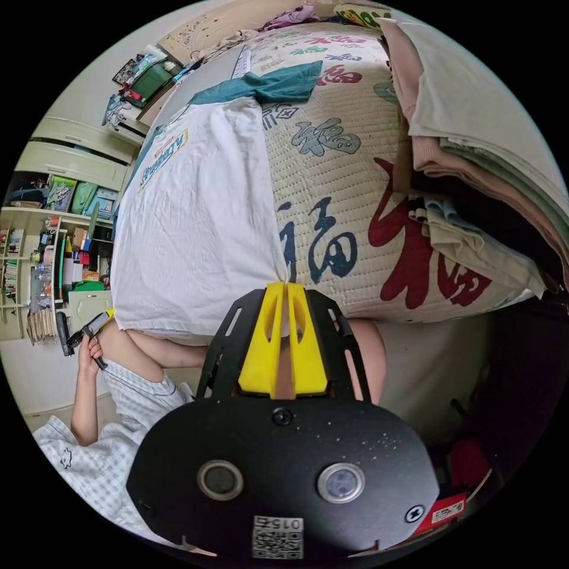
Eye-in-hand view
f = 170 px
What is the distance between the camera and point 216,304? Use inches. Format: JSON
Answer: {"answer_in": 9.4}
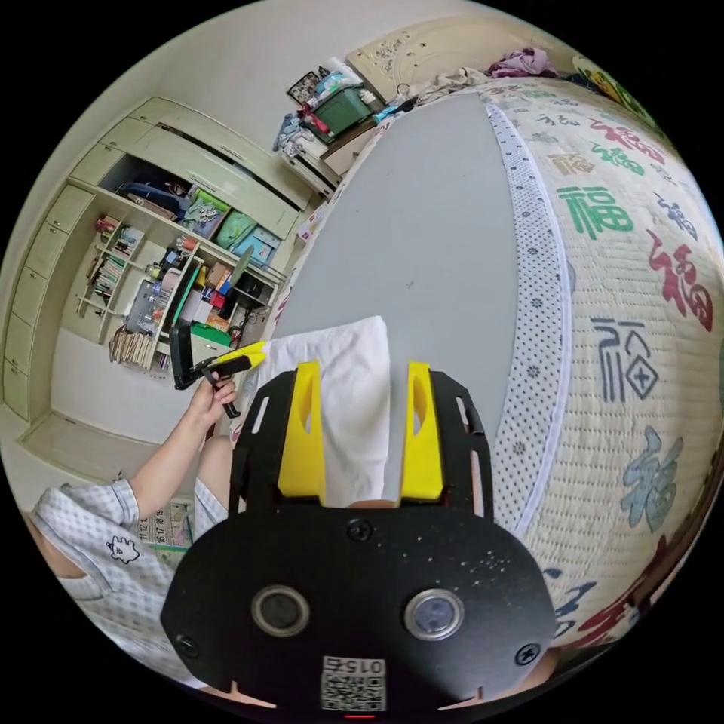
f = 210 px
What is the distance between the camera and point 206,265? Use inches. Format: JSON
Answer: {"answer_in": 79.0}
